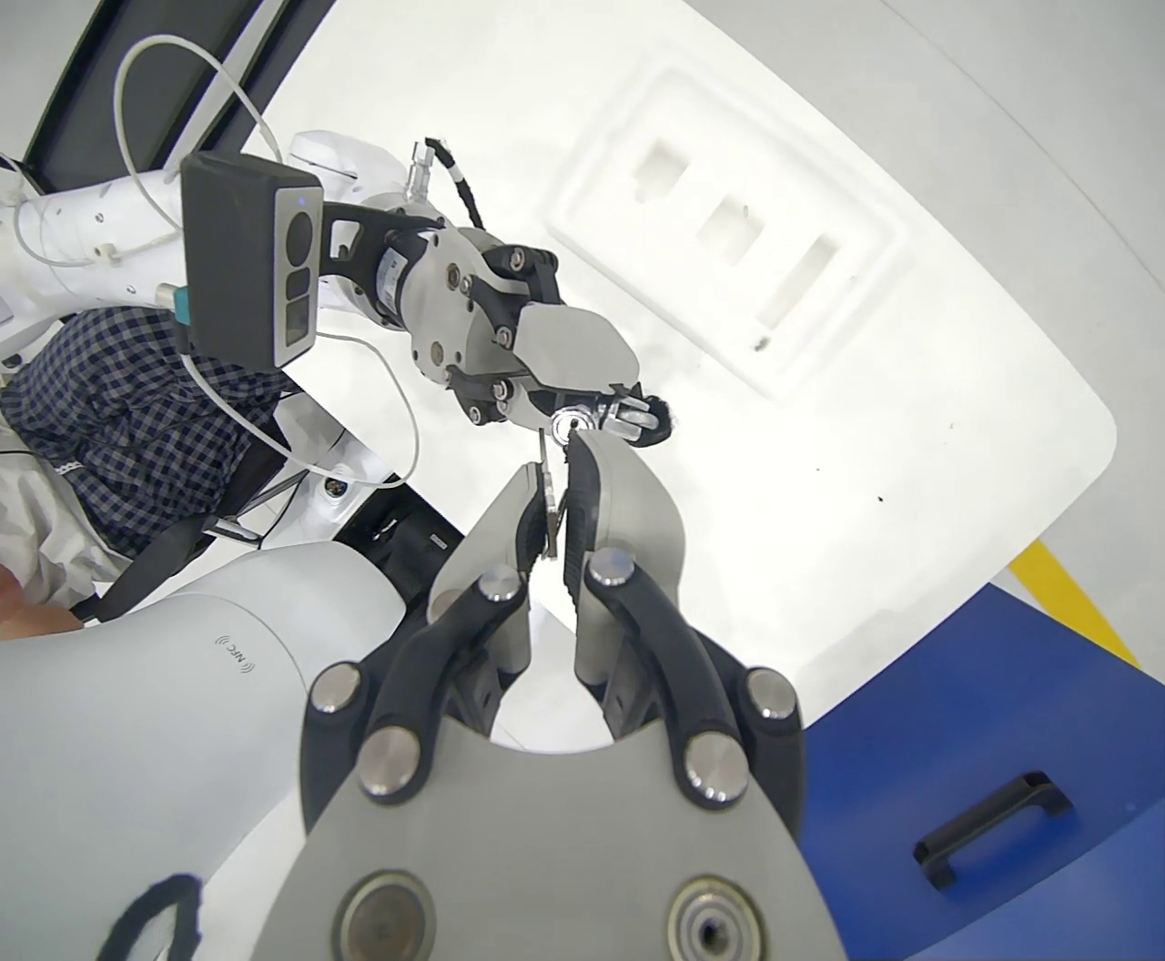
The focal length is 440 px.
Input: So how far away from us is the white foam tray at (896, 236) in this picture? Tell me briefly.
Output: Looks like 398 millimetres.
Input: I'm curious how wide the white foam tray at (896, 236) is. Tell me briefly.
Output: 227 millimetres, roughly.
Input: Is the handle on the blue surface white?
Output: No, it's black.
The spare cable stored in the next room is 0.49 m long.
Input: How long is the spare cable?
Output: The spare cable is 0.49 m long.
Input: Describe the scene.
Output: A grey two-jaw gripper reaches over a white table, holding a thin metallic piece close to a second robot gripper that has a boxy camera mounted on its arm. A white tray with shaped recesses sits on the table. Someone in dark checked clothing is at the left, and a blue surface with a black handle is at the lower right.
